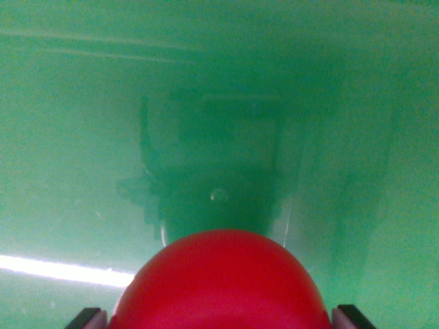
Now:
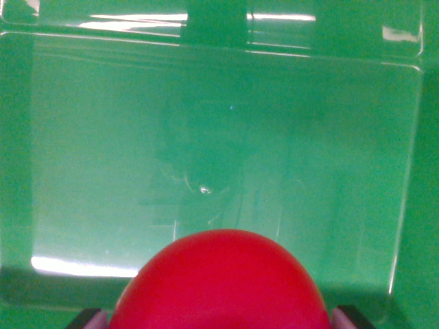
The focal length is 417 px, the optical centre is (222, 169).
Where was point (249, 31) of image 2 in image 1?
out of view
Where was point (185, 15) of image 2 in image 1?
out of view
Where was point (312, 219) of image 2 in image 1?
[399, 249]
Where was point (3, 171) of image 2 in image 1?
out of view
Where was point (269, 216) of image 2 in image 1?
[326, 244]
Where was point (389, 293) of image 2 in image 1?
out of view
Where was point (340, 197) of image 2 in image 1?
out of view
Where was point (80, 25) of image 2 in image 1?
out of view
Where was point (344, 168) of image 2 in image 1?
out of view
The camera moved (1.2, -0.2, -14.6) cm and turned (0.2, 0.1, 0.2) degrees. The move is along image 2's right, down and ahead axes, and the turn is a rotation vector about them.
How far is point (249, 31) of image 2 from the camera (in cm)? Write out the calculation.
Match in image 1: out of view, so can't triangulate
Depth by eye ~ 33.2 cm
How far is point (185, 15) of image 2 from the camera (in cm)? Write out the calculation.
Match in image 1: out of view, so can't triangulate
Depth by eye ~ 32.7 cm
